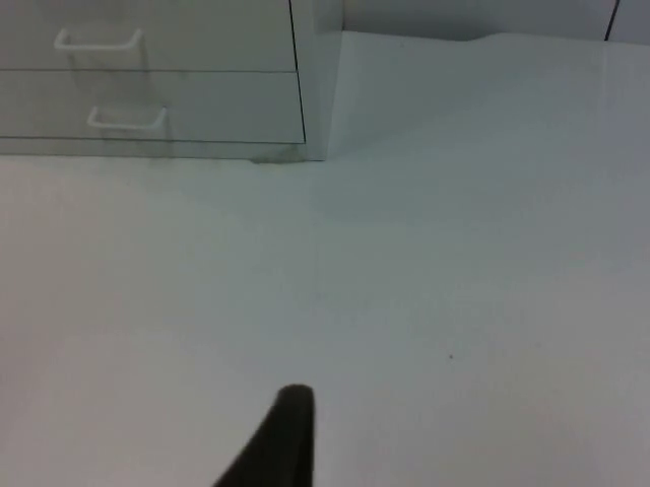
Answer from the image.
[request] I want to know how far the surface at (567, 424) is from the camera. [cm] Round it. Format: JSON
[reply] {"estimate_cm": 42}
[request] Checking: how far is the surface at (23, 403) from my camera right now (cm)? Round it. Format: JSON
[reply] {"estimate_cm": 44}
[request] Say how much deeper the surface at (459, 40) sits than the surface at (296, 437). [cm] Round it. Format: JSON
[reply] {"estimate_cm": 68}
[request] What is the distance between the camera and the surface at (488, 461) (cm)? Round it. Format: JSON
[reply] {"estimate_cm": 40}
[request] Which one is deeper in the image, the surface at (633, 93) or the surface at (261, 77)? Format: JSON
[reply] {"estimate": "surface at (633, 93)"}
